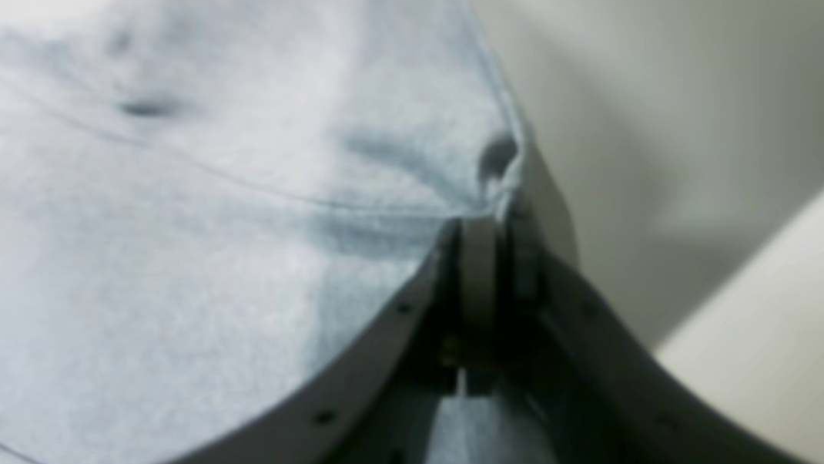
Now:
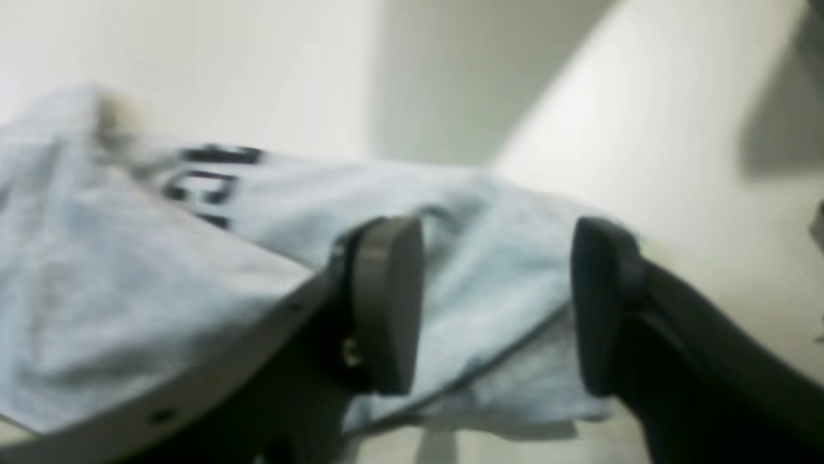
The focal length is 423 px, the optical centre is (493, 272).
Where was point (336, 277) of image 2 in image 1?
on the gripper
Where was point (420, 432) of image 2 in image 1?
out of view
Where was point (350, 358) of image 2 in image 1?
on the gripper
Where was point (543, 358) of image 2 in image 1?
out of view
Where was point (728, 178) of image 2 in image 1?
out of view
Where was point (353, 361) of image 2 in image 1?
on the gripper
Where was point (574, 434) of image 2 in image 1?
out of view
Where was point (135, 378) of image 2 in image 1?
out of view
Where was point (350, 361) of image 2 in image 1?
on the gripper
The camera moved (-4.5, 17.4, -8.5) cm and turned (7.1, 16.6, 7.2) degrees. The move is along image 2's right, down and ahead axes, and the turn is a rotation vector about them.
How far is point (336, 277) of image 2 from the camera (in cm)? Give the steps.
Same point in image 1: it moves with the camera, so can't triangulate
Estimated depth: about 8.4 cm
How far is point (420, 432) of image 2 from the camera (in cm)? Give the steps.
Same point in image 1: out of view, so can't triangulate
Estimated depth: about 20.9 cm
